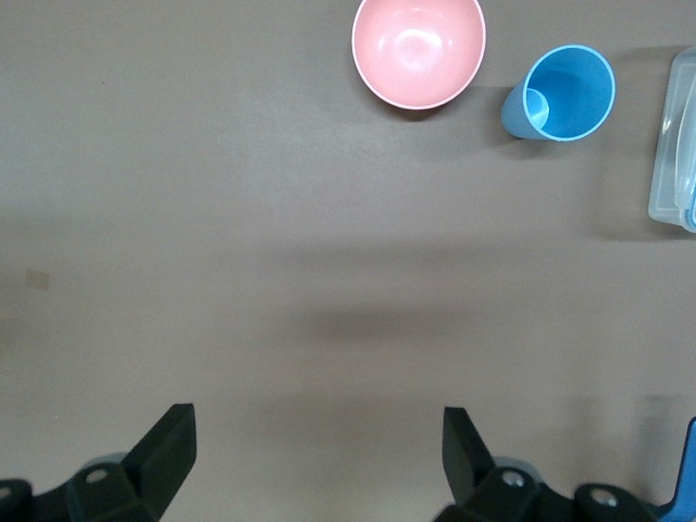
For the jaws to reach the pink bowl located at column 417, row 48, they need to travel 87 mm to the right, 259 mm up and 326 mm forward.
